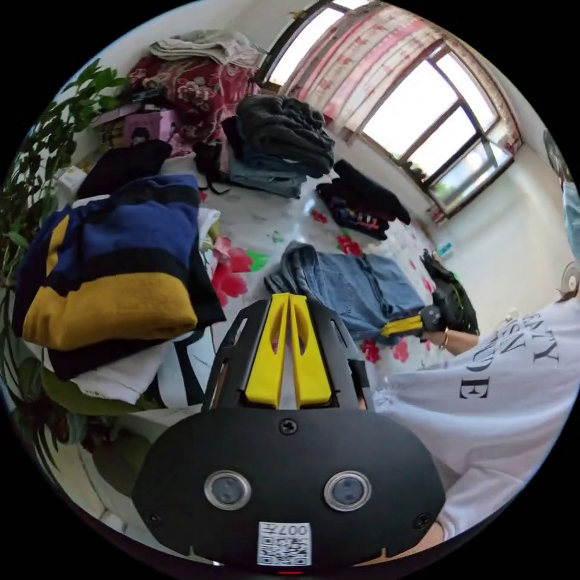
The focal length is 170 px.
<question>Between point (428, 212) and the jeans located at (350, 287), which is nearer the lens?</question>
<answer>The jeans located at (350, 287)</answer>
